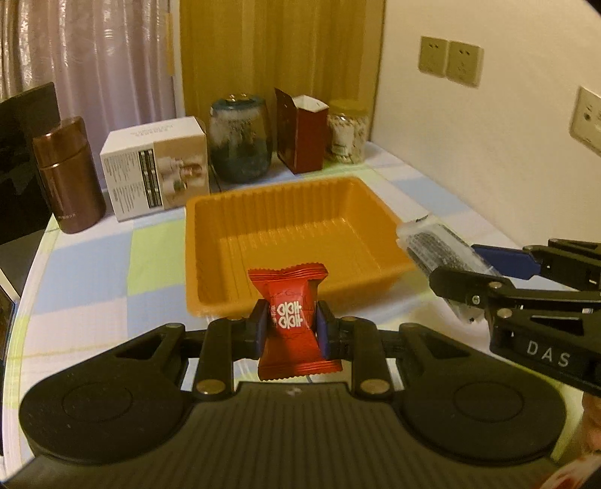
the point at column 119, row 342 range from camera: 10.4 in.
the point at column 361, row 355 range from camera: 3.0 in.
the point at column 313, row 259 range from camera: 15.4 in.
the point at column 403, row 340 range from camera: 3.4 in.
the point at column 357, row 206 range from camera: 17.0 in.
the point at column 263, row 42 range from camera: 19.6 in.
